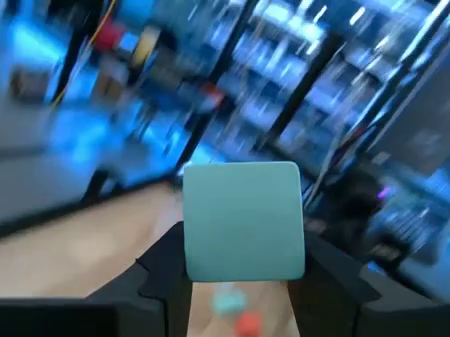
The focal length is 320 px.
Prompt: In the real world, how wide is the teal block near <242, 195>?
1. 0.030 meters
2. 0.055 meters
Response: 1. 0.030 meters

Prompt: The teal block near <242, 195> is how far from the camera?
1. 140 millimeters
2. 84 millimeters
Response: 2. 84 millimeters

